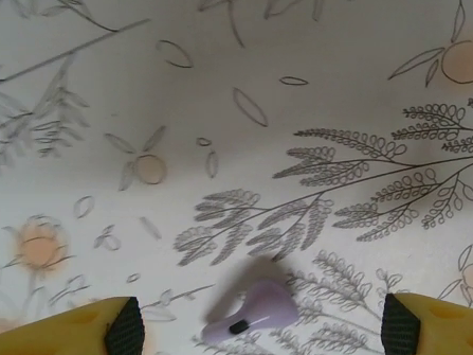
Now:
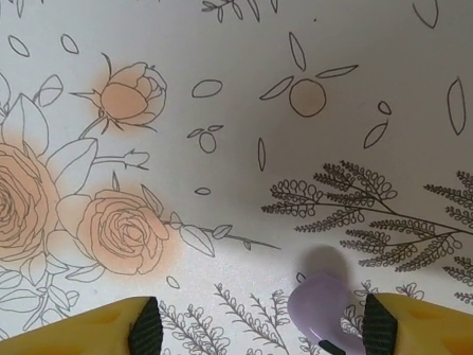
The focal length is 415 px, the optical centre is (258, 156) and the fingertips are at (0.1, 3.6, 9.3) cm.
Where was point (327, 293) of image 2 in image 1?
[269, 294]
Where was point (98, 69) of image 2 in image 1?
[9, 239]
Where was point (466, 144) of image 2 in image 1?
[277, 129]
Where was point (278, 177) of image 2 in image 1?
[173, 236]
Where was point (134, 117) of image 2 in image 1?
[54, 256]
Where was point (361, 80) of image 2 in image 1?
[175, 133]
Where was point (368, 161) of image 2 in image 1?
[222, 185]
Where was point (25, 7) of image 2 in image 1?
out of view
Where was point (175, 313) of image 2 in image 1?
out of view
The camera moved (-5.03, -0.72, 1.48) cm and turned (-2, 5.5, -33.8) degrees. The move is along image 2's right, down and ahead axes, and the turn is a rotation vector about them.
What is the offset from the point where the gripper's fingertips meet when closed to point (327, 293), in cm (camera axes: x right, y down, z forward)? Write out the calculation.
In image 1: (269, 294)
Lens distortion: small
With the camera's turn undone = (269, 294) rotated by (2, -5.5, 33.8) degrees = (157, 252)
Disparity in x = 157 − 327 = -170 px
Pixels from centre = 157 − 258 = -101 px
Depth = (focal length × move right − pixels from centre × move ahead) ÷ disparity = (415 × (-5.03) − (-101) × 1.48) ÷ (-170) = (-2087.45 − (-149.48)) ÷ (-170) = -1937.97 ÷ (-170) = 11.4 cm
Right of the camera = (x − centre x) × depth ÷ focal length = (327 − 258) × 11.4 ÷ 415 = 1.9 cm
Down from the camera = (y − centre y) × depth ÷ focal length = (293 − 156) × 11.4 ÷ 415 = 3.8 cm
From the fingertips = (right, down, depth) − fingertips = (1.9, 3.8, 11.4) − (0.1, 3.6, 9.3) = (1.8, 0.2, 2.1) cm
If I closed now, would that point be between the fingertips? no
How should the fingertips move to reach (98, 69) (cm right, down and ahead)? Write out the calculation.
In image 1: (9, 239)
Lens distortion: small
With the camera's turn undone = (9, 239) rotated by (2, -5.5, 33.8) degrees = (-47, 56)
Disparity in x = -47 − 98 = -145 px
Pixels from centre = -47 − 258 = -305 px
Depth = (focal length × move right − pixels from centre × move ahead) ÷ disparity = (415 × (-5.03) − (-305) × 1.48) ÷ (-145) = (-2087.45 − (-451.4)) ÷ (-145) = -1636.05 ÷ (-145) = 11.3 cm
Right of the camera = (x − centre x) × depth ÷ focal length = (98 − 258) × 11.3 ÷ 415 = -4.4 cm
Down from the camera = (y − centre y) × depth ÷ focal length = (69 − 156) × 11.3 ÷ 415 = -2.4 cm
From the fingertips = (right, down, depth) − fingertips = (-4.4, -2.4, 11.3) − (0.1, 3.6, 9.3) = (-4.5, -6.0, 2.0) cm
If I closed now, would that point be between the fingertips? no
